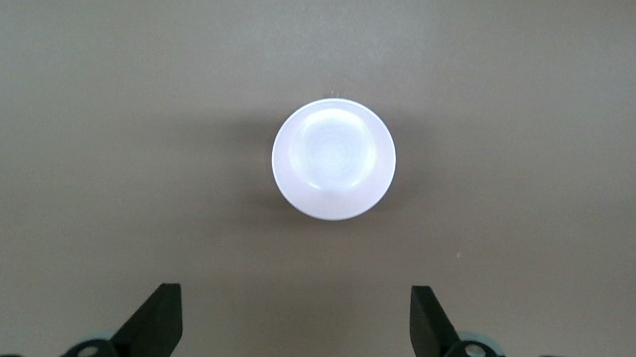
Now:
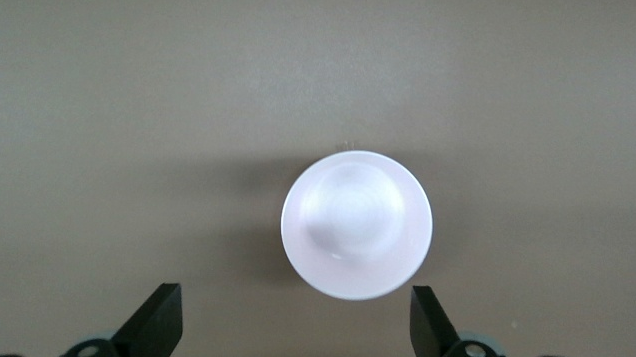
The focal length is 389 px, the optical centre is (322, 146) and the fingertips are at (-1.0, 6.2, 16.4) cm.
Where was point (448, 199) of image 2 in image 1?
[412, 148]
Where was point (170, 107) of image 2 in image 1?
[184, 51]
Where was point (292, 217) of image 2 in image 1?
[282, 152]
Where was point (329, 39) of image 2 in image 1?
[325, 1]
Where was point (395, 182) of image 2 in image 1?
[370, 130]
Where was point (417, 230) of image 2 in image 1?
[383, 171]
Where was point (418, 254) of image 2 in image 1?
[381, 189]
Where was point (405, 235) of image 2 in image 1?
[373, 174]
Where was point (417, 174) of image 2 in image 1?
[389, 124]
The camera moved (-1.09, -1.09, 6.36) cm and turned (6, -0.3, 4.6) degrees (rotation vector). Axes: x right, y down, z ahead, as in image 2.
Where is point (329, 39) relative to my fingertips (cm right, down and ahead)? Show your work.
Same point in image 1: (325, 1)
Lens distortion: small
Without the rotation = (325, 1) rotated by (-6, 0.3, -4.6) degrees = (317, 46)
Parallax in x = 317 - 329 = -12 px
Pixels from centre = 317 - 322 = -5 px
Depth = (focal length · move right - pixels from centre · move ahead) / parallax = (389 · (-1.09) - (-5) · 6.36) / (-12) = (-424.01 - (-31.8)) / (-12) = -392.21 / (-12) = 32.7 cm
Right of the camera = (x - centre x) · depth / focal length = (329 - 322) · 32.7 / 389 = 0.6 cm
Down from the camera = (y - centre y) · depth / focal length = (39 - 146) · 32.7 / 389 = -9.0 cm
Offset = (right, down, depth) - fingertips = (0.6, -9.0, 32.7) - (-1.0, 6.2, 16.4) = (1.6, -15.2, 16.3) cm
Between the fingers? no
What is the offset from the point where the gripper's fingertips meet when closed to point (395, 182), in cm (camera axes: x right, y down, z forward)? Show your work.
Same point in image 1: (370, 130)
Lens distortion: small
Without the rotation = (370, 130) rotated by (-6, 0.3, -4.6) degrees = (372, 167)
Parallax in x = 372 - 395 = -23 px
Pixels from centre = 372 - 322 = 50 px
Depth = (focal length · move right - pixels from centre · move ahead) / parallax = (389 · (-1.09) - 50 · 6.36) / (-23) = (-424.01 - 318) / (-23) = -742.01 / (-23) = 32.3 cm
Right of the camera = (x - centre x) · depth / focal length = (395 - 322) · 32.3 / 389 = 6.1 cm
Down from the camera = (y - centre y) · depth / focal length = (182 - 146) · 32.3 / 389 = 3.0 cm
Offset = (right, down, depth) - fingertips = (6.1, 3.0, 32.3) - (-1.0, 6.2, 16.4) = (7.1, -3.2, 15.9) cm
Between the fingers? no
